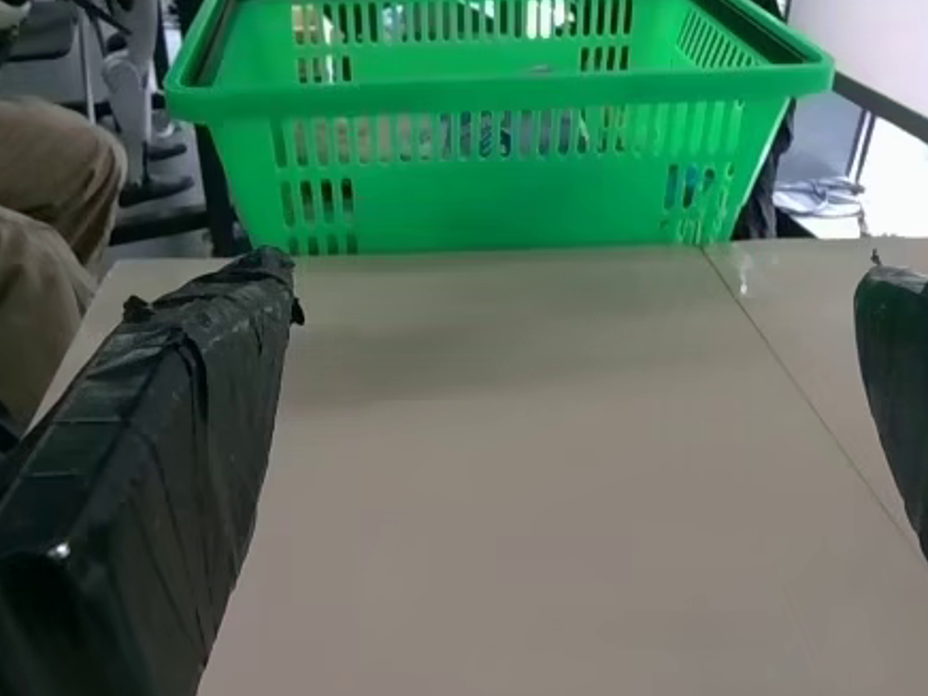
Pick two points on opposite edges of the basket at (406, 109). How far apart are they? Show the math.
True span ≈ 34.0 cm
Edge pixels: (173, 114), (788, 101)
Span in pixels = √((788 - 173)² + (114 - 101)²) = 615 px
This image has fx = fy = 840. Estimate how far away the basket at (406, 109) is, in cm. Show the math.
Distance from the camera = focal length · true span / span in pixels = 840 · 34.0 / 615 = 46.4 cm
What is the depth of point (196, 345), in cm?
7.3
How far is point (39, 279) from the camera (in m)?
0.909
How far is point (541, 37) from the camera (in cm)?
73.4
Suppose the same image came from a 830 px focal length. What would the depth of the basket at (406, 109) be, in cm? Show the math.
Distance from the camera = focal length · true span / span in pixels = 830 · 34.0 / 615 = 45.9 cm
